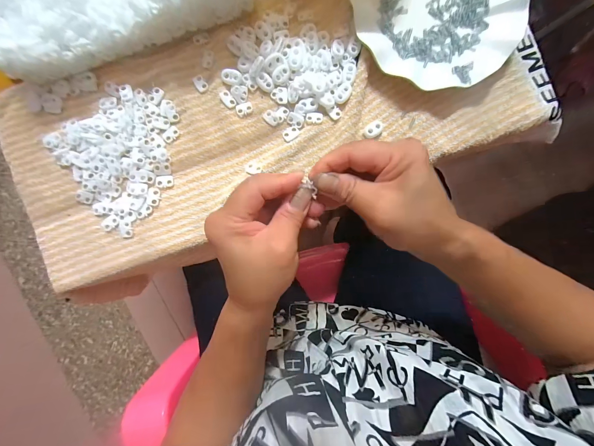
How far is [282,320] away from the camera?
333 mm

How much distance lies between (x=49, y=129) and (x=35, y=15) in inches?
4.14

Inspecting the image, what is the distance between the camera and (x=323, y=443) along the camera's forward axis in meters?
0.161

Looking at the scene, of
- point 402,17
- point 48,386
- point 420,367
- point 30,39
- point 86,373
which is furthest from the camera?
point 48,386

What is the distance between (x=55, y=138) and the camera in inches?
11.19

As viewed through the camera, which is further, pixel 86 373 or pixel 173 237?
pixel 86 373

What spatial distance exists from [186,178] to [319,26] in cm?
22.8

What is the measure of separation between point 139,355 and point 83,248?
2.172 feet

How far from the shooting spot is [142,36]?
0.857 ft

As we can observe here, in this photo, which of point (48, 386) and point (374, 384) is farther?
point (48, 386)

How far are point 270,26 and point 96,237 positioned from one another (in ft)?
0.993

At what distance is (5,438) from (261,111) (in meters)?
1.774

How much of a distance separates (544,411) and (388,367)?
0.090 meters

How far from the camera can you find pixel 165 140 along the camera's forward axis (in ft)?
0.945

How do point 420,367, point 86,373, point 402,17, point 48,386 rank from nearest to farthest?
point 420,367 → point 402,17 → point 86,373 → point 48,386

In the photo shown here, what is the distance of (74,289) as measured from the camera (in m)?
0.283

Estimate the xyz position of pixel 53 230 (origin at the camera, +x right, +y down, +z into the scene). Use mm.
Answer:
(-265, 8, 283)

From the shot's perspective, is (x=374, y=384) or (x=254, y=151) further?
(x=254, y=151)

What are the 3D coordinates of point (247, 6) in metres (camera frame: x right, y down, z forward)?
(-0.053, -0.230, 0.276)

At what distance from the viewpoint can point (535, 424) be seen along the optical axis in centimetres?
15.4

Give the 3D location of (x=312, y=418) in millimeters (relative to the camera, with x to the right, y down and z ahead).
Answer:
(11, 131, 175)

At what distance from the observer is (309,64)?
0.923 feet

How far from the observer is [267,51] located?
0.928 ft
